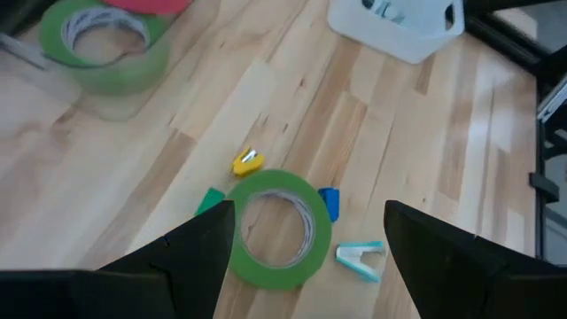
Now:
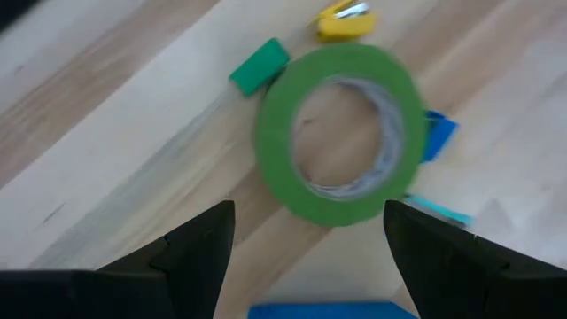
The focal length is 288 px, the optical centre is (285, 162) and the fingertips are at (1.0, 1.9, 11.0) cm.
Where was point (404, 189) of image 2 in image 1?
[330, 242]
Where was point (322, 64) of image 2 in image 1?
[244, 189]
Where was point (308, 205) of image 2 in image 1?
[276, 278]
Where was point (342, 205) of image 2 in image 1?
[297, 267]
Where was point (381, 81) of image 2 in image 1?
[284, 186]
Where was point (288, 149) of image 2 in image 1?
[244, 247]
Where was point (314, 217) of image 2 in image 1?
[284, 285]
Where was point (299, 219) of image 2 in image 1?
[275, 293]
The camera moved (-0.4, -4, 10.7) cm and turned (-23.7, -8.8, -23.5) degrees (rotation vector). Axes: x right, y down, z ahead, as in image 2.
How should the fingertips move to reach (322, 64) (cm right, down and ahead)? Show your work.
In image 1: (244, 189)
Lens distortion: small
Without the rotation = (244, 189) rotated by (23.7, 8.8, 23.5) degrees = (304, 59)
Disparity in x = 304 - 322 = -18 px
Pixels from centre = 304 - 285 = 19 px
Depth = (focal length * move right - pixels from centre * move ahead) / disparity = (288 * (-0.4) - 19 * 10.7) / (-18) = (-115.2 - 203.3) / (-18) = -318.5 / (-18) = 17.7 cm
Right of the camera = (x - centre x) * depth / focal length = (322 - 285) * 17.7 / 288 = 2.3 cm
Down from the camera = (y - centre y) * depth / focal length = (64 - 162) * 17.7 / 288 = -6.0 cm
Offset = (right, down, depth) - fingertips = (2.3, -6.0, 17.7) - (1.0, 1.9, 11.0) = (1.3, -7.9, 6.7) cm
Between the fingers? no
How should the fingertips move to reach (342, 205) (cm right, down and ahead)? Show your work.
In image 1: (297, 267)
Lens distortion: small
Without the rotation = (297, 267) rotated by (23.7, 8.8, 23.5) degrees = (322, 152)
Disparity in y = 152 - 205 = -53 px
Pixels from centre = 152 - 162 = -10 px
Depth = (focal length * move down - pixels from centre * move ahead) / disparity = (288 * (-4) - (-10) * 10.7) / (-53) = (-1152 - (-107)) / (-53) = -1045 / (-53) = 19.7 cm
Right of the camera = (x - centre x) * depth / focal length = (342 - 285) * 19.7 / 288 = 3.9 cm
Down from the camera = (y - centre y) * depth / focal length = (205 - 162) * 19.7 / 288 = 2.9 cm
Offset = (right, down, depth) - fingertips = (3.9, 2.9, 19.7) - (1.0, 1.9, 11.0) = (2.9, 1.0, 8.7) cm
Between the fingers? no
